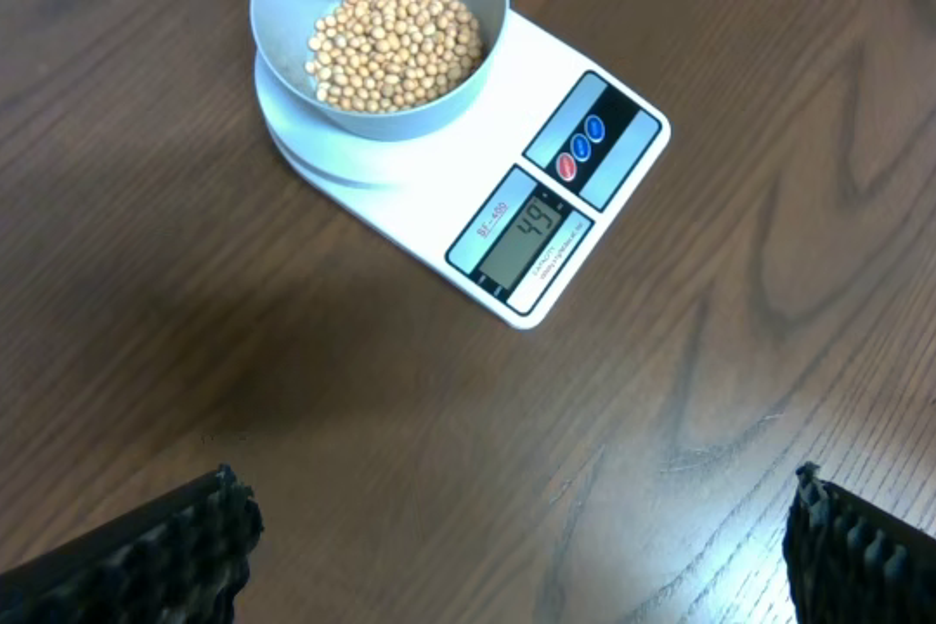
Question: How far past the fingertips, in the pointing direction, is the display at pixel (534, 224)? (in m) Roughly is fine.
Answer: 0.23

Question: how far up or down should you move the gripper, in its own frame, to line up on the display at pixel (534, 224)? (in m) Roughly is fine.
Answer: 0.02 down

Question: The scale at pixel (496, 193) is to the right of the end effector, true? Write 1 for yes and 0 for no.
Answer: 0

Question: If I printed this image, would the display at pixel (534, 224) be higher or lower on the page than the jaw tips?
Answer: higher

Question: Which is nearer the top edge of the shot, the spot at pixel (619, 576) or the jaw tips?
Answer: the jaw tips

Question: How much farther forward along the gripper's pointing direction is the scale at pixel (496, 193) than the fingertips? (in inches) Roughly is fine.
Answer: 9

